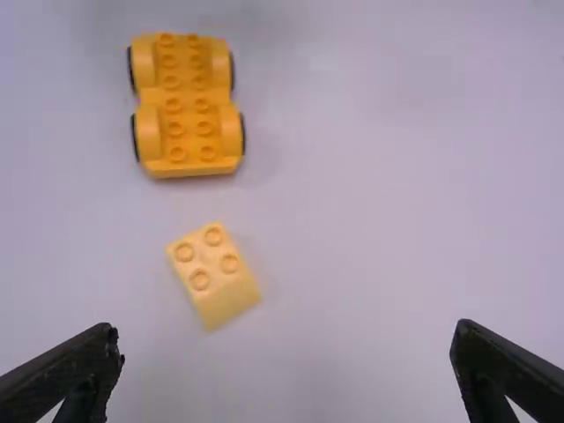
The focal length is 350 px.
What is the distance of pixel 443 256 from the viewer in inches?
8.99

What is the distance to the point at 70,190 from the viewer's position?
187 mm

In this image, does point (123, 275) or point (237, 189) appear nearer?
point (123, 275)

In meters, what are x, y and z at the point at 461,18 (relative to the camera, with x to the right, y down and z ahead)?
(0.170, -0.188, 0.325)

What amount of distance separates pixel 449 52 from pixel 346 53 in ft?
0.341

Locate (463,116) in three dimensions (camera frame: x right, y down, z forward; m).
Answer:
(0.147, -0.080, 0.279)

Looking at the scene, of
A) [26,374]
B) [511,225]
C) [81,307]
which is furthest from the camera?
[511,225]

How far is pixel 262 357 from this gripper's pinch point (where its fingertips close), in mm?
94

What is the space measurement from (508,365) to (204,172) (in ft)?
0.531

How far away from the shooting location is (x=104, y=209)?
188mm

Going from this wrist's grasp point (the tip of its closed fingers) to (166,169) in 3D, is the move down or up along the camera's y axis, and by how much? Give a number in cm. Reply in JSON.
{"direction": "up", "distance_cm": 5.9}

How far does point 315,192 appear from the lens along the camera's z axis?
0.222 meters

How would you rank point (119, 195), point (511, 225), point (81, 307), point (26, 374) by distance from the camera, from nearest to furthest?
point (26, 374) → point (81, 307) → point (119, 195) → point (511, 225)

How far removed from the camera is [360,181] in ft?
0.764

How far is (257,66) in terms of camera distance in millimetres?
247

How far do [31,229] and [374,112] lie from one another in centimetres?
23.0

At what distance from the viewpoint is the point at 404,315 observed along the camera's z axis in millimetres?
207

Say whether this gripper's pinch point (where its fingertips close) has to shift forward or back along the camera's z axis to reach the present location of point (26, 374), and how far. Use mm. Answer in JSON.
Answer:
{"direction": "back", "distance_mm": 30}

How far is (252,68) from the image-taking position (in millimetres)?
245

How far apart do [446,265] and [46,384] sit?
0.221m

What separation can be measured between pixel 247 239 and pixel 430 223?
12.6cm

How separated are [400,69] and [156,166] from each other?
212mm

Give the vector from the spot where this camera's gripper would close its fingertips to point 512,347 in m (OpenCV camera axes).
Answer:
(0.049, -0.006, -0.020)

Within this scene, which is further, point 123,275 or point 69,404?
point 123,275

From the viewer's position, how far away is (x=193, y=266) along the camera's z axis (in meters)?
0.167

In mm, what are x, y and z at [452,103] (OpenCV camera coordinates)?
(139, -92, 281)
